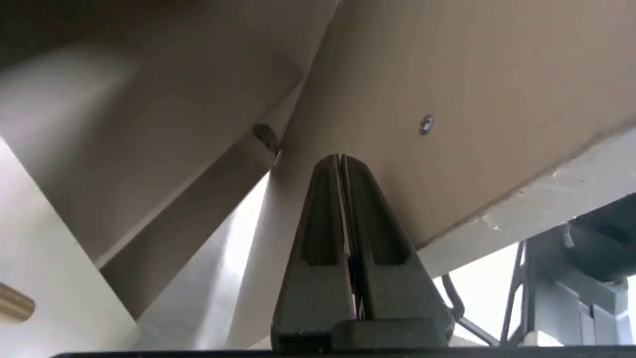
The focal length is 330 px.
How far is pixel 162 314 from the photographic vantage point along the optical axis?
2.125 ft

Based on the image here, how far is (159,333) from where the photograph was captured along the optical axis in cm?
63.2

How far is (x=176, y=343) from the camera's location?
2.091 ft
